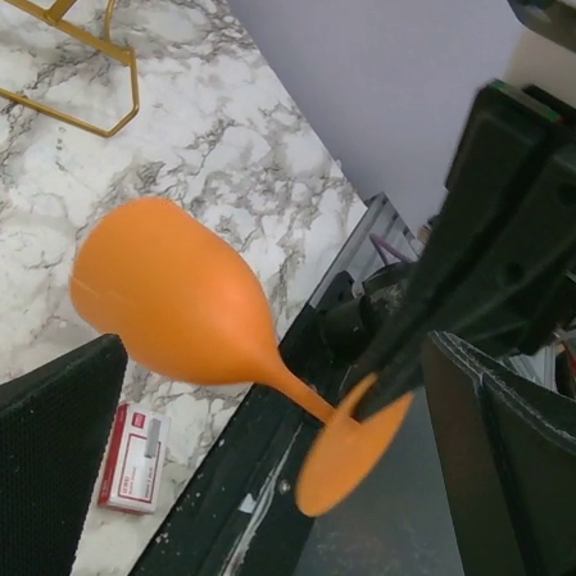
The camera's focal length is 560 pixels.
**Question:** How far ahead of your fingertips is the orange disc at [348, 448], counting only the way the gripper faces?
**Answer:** That'd be 1.0 cm.

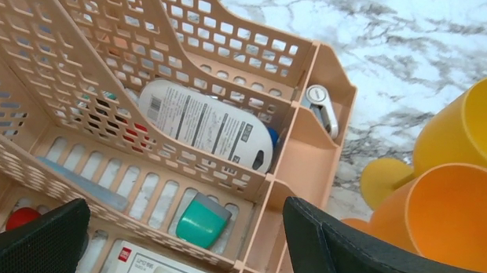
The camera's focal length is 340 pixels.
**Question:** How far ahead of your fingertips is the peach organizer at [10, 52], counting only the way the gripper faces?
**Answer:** That'd be 16.4 cm.

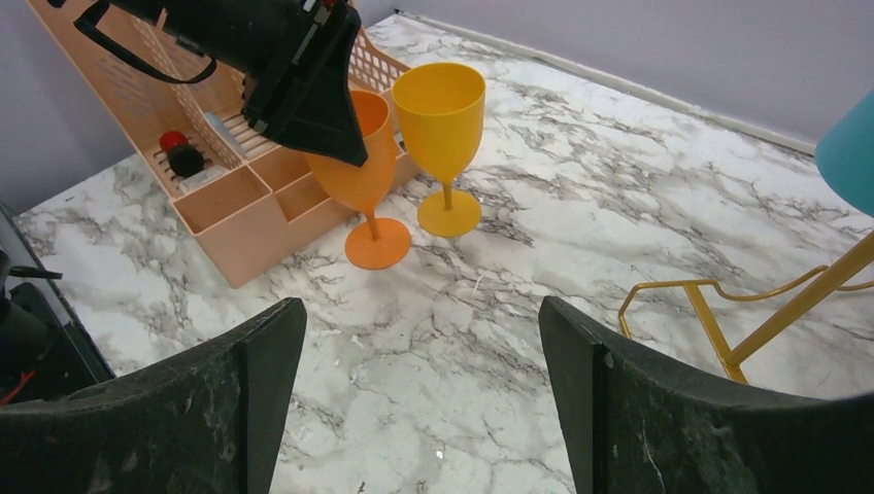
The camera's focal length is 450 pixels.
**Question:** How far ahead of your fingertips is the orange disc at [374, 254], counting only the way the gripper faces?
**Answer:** That'd be 23.2 cm.

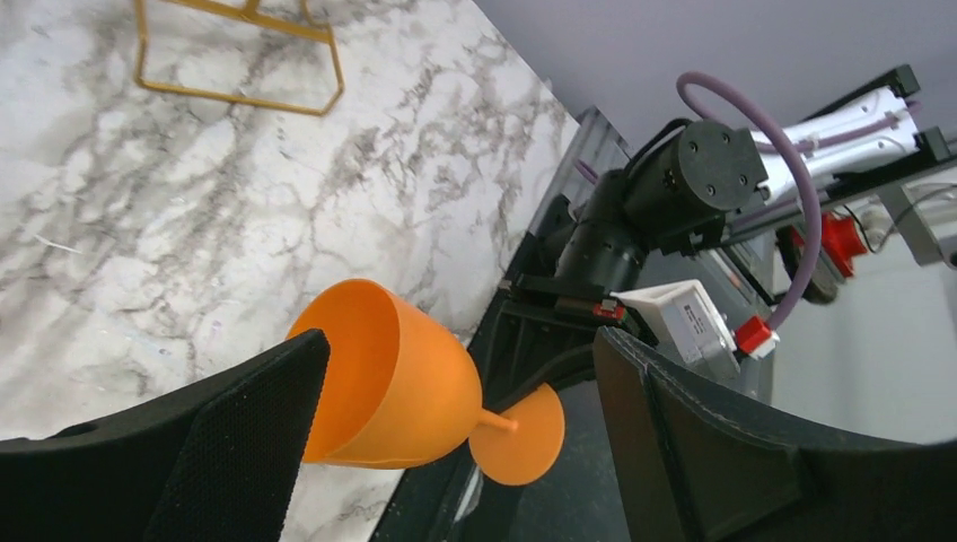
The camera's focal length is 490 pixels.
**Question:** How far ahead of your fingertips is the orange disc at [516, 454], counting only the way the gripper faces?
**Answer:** That'd be 3.8 cm.

